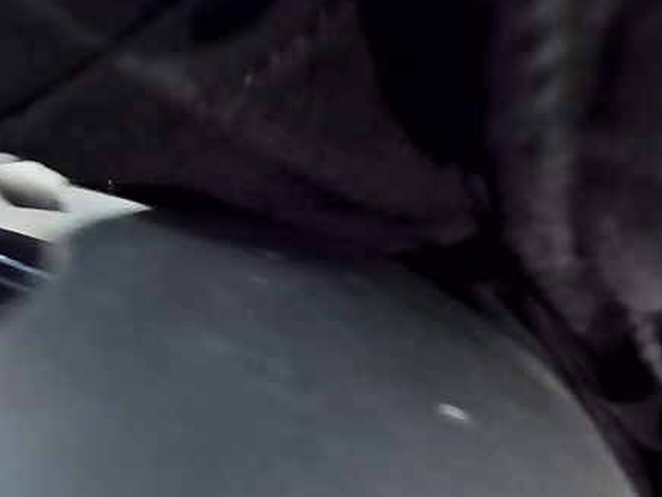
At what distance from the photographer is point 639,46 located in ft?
0.179

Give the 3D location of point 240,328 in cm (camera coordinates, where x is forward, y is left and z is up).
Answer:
(9.4, 1.9, -1.7)

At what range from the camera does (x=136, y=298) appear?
93 millimetres

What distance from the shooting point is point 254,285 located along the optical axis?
0.325 ft

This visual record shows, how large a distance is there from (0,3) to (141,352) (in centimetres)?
7.5

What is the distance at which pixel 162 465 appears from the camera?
91mm

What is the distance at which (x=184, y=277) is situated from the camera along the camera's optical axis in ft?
0.317

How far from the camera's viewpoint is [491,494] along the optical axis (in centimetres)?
11.6

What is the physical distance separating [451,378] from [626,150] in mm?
55

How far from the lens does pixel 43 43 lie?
0.068 meters

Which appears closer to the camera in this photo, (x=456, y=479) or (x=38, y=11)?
(x=38, y=11)

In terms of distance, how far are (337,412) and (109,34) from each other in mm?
94

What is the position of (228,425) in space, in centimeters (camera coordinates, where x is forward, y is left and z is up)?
(10.3, 2.4, -4.1)

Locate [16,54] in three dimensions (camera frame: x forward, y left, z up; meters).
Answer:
(0.071, 0.050, 0.031)

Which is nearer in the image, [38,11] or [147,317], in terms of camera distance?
[38,11]

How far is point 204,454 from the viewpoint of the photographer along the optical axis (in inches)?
3.77

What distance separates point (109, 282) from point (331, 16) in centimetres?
6.7

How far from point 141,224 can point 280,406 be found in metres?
0.055

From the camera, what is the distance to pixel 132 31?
0.063 metres

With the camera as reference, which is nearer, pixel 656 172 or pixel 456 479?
pixel 656 172
